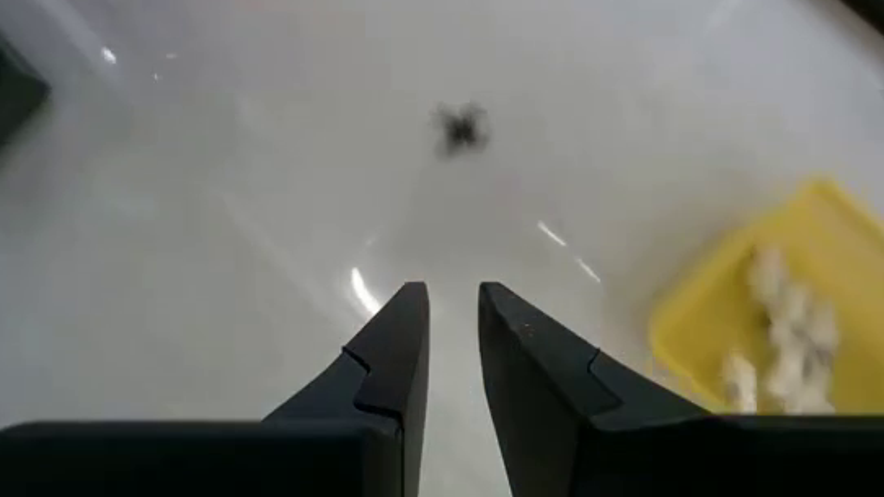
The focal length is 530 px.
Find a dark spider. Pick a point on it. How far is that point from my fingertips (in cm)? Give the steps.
Where the fingertips would meet: pixel (465, 316), depth ≈ 10.9 cm
Dark spider: pixel (459, 123), depth ≈ 30.7 cm
Forward = object depth - fingertip depth = 30.7 - 10.9 = 19.8 cm
Right of the fingertips ≈ 1.5 cm
Down from the fingertips ≈ -7.8 cm
Total distance = √(forward² + right² + down²) = √(19.8² + 1.5² + (-7.8)²) = 21.3 cm
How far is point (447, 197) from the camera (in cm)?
30.8
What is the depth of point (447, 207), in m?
0.31
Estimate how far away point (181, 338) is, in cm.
32.1
